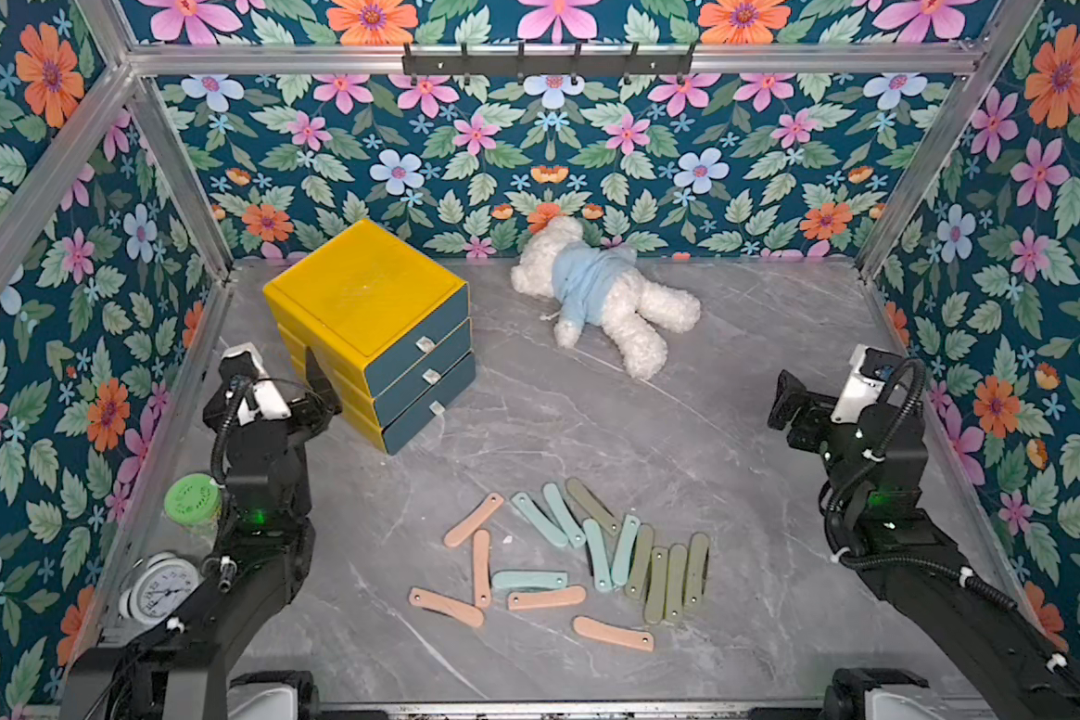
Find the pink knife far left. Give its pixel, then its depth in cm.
(426, 599), 85.3 cm
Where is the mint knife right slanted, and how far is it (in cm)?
(628, 541), 89.6 cm
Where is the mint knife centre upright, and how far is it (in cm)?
(602, 574), 86.8 cm
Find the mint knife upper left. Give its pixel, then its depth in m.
(534, 516), 0.921 m
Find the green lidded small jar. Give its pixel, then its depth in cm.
(187, 502), 88.5 cm
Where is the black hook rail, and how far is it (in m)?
(464, 64), 0.936 m
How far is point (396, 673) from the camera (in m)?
0.805
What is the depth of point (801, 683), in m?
0.796
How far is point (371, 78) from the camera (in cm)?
98.5
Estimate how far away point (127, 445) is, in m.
0.998
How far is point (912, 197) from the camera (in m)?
1.123
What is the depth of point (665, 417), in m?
1.028
